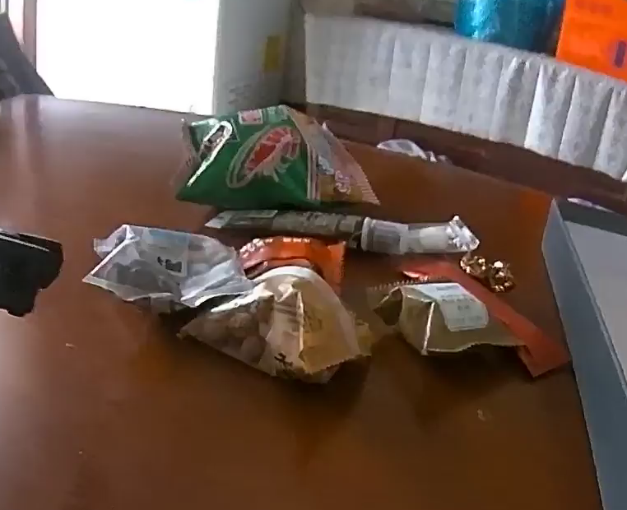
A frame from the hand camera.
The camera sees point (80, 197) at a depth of 49.0 cm.
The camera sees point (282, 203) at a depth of 47.1 cm.
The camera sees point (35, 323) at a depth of 32.1 cm.
